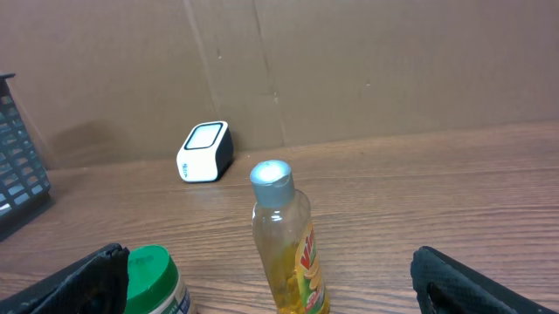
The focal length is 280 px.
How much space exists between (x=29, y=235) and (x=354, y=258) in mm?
595

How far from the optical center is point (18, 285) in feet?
1.328

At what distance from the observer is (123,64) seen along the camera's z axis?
66.5 cm

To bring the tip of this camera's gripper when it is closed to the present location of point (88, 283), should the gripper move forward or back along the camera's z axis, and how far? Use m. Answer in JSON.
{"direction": "back", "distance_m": 0.019}

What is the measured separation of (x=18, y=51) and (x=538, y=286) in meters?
1.076

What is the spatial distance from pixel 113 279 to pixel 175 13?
0.620 meters

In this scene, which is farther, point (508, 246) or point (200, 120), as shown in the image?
point (200, 120)

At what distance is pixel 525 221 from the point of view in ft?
1.050

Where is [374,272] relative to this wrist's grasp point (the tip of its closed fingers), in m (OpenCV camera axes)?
(0.104, 0.091, 0.208)

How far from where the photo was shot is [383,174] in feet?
1.541

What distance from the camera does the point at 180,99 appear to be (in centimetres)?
67.3

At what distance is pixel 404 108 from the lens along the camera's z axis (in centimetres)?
56.5

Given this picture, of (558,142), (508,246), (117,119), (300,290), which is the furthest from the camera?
(117,119)

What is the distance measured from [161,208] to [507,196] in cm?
53.7

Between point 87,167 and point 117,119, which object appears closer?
point 117,119

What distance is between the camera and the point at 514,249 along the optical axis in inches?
11.46

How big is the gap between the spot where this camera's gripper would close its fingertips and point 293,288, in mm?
157

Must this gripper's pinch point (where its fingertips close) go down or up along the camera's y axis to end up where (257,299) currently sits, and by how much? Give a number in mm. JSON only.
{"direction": "down", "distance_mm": 120}

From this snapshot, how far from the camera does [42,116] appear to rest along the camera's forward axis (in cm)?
79.8

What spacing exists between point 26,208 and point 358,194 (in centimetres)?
66.1

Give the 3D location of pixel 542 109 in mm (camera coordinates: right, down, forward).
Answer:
(483, -84, 511)

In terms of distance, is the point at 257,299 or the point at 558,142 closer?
the point at 257,299

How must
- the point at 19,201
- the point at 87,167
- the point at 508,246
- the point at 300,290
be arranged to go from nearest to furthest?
the point at 300,290, the point at 508,246, the point at 19,201, the point at 87,167

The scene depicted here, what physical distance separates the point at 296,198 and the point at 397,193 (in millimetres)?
258

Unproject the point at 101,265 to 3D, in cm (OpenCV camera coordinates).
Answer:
(-5.0, 3.2, 8.1)

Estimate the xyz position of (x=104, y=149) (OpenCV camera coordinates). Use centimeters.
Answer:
(-49.0, -1.8, 79.9)

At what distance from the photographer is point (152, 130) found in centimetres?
73.2
